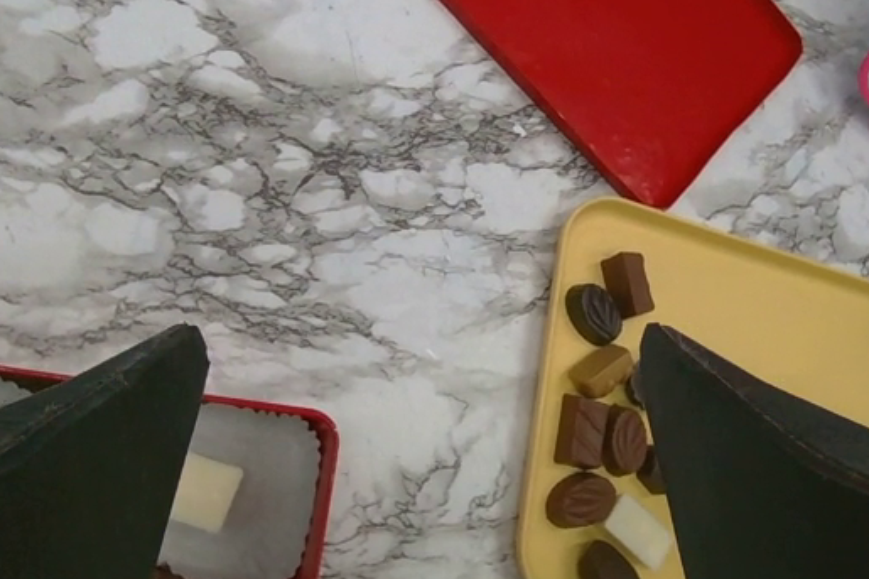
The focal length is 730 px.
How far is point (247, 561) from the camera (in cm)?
30.8
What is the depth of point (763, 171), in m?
0.476
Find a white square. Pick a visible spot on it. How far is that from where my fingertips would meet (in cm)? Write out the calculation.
Where the fingertips would meet: at (419, 341), depth ≈ 14.9 cm
White square: at (206, 490), depth ≈ 30.1 cm
Forward = object depth − fingertip depth = 30.1 − 14.9 = 15.2 cm
Right of the fingertips ≈ -9.6 cm
Down from the fingertips ≈ 8.1 cm
Distance = √(forward² + right² + down²) = √(15.2² + (-9.6)² + 8.1²) = 19.7 cm
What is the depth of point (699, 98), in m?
0.469
